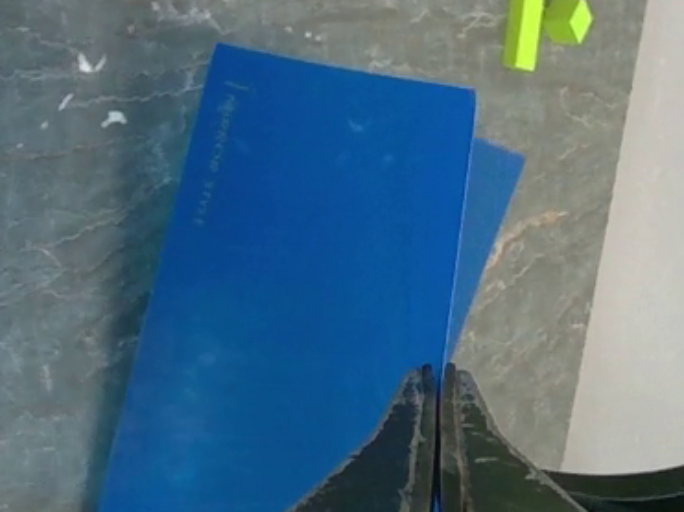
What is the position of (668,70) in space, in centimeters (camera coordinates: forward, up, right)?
(71.8, 17.4, 30.4)

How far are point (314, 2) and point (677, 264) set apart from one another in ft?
1.497

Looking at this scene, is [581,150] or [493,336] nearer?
[493,336]

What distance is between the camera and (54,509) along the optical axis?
372 millimetres

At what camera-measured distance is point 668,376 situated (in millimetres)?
722

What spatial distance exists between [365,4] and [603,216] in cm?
36.1

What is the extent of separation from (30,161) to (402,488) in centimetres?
28.9

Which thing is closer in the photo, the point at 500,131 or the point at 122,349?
the point at 122,349

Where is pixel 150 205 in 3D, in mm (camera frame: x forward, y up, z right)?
(380, 23, -86)

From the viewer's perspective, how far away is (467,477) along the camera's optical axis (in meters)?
0.091

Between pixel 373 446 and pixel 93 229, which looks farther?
pixel 93 229

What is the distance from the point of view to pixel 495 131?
56.5 cm

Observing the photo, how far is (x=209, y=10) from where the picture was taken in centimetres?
38.4

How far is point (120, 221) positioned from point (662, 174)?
53.4 centimetres

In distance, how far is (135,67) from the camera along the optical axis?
363 mm

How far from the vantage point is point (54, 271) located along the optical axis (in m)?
0.353

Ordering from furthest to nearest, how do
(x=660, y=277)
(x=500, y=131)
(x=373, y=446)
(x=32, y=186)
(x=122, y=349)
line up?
1. (x=660, y=277)
2. (x=500, y=131)
3. (x=122, y=349)
4. (x=32, y=186)
5. (x=373, y=446)

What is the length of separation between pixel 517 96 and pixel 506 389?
0.776ft

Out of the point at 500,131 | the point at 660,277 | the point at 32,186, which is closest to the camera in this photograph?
the point at 32,186

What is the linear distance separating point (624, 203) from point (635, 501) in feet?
1.665

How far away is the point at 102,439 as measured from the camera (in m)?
0.383

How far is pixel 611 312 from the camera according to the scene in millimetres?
760

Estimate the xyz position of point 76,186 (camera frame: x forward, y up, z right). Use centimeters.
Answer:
(35.3, 2.8, -10.9)
